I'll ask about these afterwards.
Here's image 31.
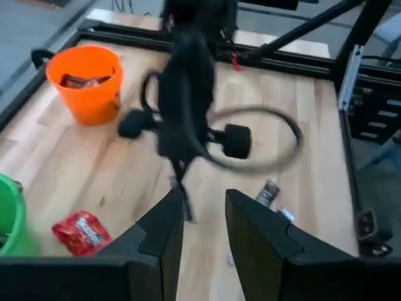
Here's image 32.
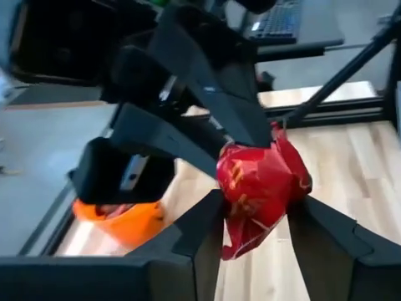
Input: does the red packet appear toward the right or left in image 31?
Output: left
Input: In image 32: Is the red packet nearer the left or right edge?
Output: right
